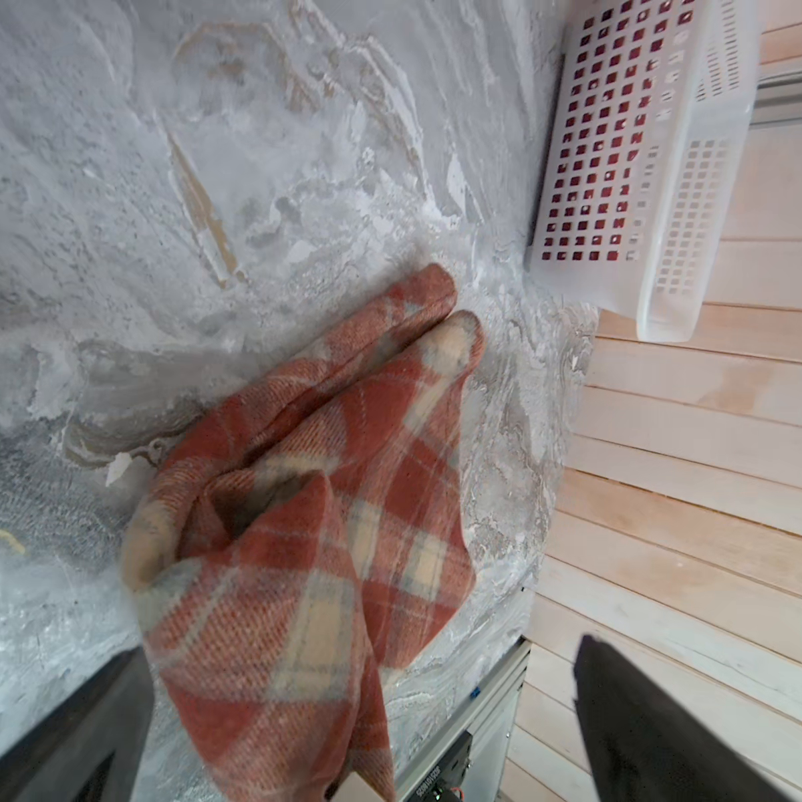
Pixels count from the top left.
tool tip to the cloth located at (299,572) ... 7.3 centimeters
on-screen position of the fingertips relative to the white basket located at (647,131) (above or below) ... below
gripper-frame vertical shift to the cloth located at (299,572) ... down 3.6 centimeters
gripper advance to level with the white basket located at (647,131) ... 27.8 centimeters
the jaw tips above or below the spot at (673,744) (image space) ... above
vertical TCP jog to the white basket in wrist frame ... up 10.8 centimeters
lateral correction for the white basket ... right
